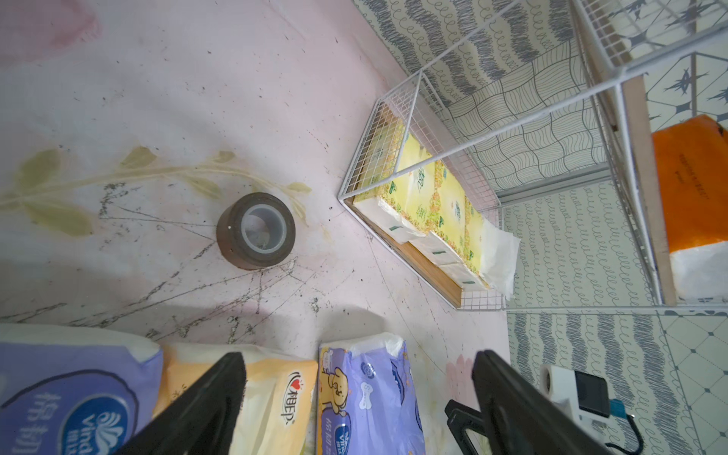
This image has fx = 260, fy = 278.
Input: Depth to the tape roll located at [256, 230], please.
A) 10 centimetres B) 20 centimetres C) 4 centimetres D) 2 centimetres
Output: B) 20 centimetres
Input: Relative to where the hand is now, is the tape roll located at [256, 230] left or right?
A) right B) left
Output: B) left
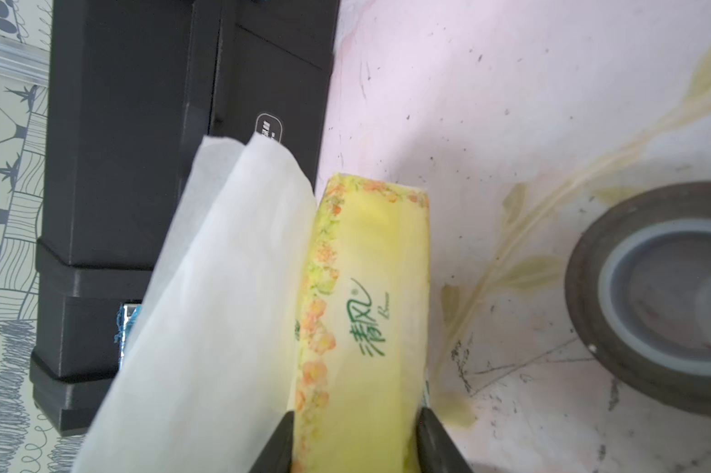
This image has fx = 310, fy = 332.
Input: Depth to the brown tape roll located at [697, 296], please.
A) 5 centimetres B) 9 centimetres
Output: B) 9 centimetres
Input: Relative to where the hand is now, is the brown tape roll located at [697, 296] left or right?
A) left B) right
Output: B) right
